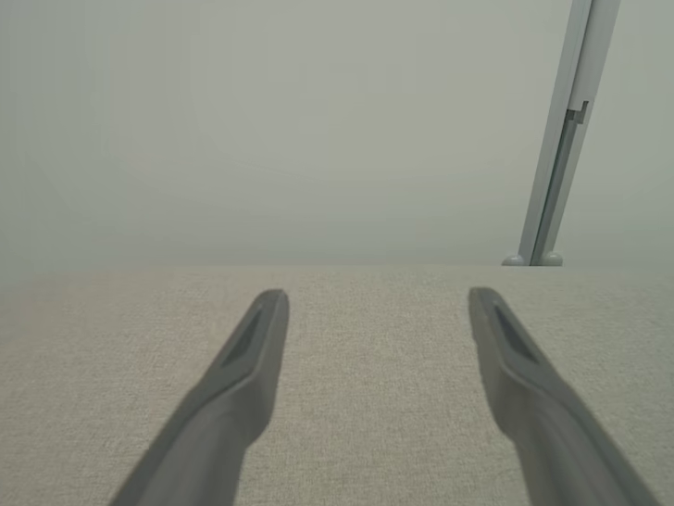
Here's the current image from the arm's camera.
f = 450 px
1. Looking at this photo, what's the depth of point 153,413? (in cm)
I'd say 28.9cm.
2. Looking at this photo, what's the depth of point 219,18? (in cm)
I'd say 61.7cm.
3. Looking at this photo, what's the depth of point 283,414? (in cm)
I'd say 28.4cm.
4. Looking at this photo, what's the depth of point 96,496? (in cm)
I'd say 23.9cm.
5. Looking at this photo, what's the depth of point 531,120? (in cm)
I'd say 67.9cm.
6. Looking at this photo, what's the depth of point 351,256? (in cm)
I'd say 76.7cm.
